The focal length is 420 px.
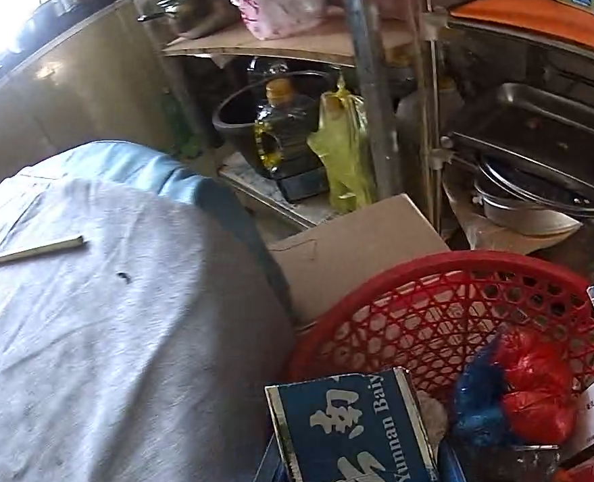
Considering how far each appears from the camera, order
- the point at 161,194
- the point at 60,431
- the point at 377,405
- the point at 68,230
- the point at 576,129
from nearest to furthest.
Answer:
the point at 377,405
the point at 60,431
the point at 161,194
the point at 68,230
the point at 576,129

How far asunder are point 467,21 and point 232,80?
912mm

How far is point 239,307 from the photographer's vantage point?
0.702 feet

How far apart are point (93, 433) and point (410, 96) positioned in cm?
47.4

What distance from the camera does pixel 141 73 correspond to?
1.377 meters

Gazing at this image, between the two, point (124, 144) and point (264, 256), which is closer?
point (264, 256)

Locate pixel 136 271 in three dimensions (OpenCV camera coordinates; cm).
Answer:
(-10.1, 1.5, 24.8)

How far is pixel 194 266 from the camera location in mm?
224

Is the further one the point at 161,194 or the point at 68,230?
the point at 68,230

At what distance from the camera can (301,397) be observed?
3.97 inches

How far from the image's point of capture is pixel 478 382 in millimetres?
268

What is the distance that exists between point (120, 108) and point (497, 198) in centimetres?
134.8

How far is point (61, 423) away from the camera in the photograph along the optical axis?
0.636ft

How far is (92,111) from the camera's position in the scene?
133.6cm

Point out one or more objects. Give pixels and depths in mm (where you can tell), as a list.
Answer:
- cardboard box [357, 260]: 445 mm
- red mesh basket [432, 293]
- grey cloth [46, 361]: 231 mm

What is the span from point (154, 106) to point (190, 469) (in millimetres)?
1545

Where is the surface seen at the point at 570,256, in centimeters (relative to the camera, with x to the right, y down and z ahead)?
(42.9, 0.5, 55.9)

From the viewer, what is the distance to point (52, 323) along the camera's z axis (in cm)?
25.4
